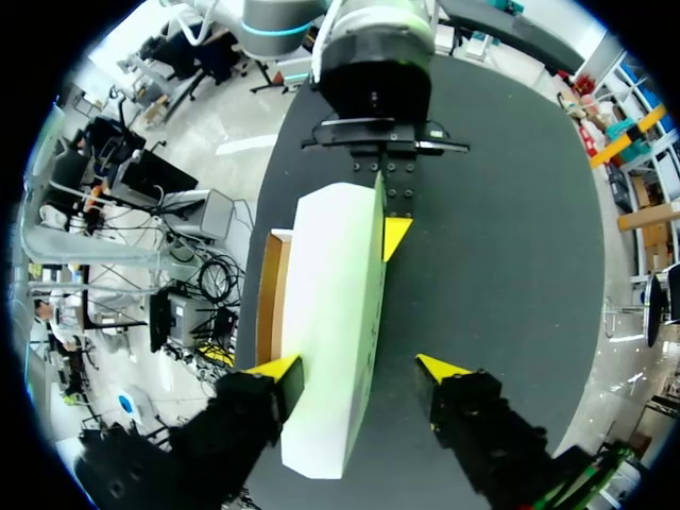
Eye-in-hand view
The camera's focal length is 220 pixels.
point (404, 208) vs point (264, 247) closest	Point (404, 208).
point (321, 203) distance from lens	13 centimetres.
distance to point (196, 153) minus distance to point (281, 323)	96 centimetres.
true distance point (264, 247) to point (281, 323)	11 centimetres.
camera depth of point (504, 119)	29 centimetres.
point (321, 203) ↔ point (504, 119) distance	44 centimetres.
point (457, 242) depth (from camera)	28 centimetres.
